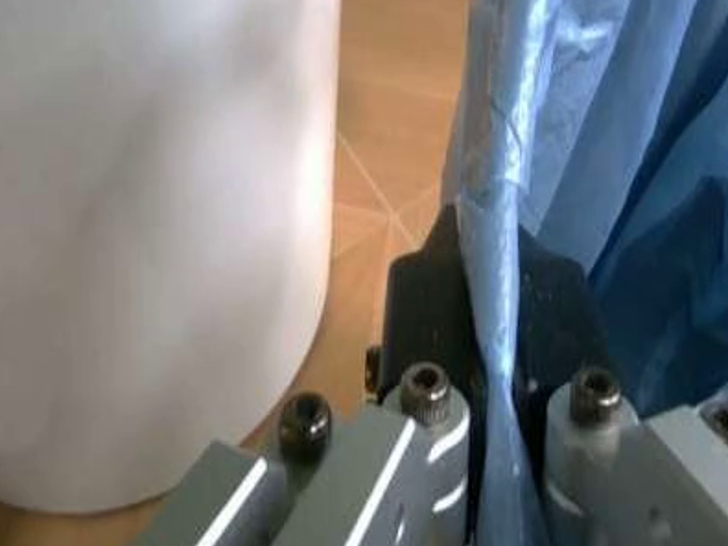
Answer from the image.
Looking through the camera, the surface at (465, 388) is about 9.8 centimeters away.
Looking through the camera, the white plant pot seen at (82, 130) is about 23.8 centimeters away.
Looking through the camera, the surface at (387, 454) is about 7.9 centimeters away.
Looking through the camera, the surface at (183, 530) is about 7.9 centimeters away.
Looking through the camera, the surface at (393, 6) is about 73.0 centimeters away.
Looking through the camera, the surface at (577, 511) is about 8.8 centimeters away.
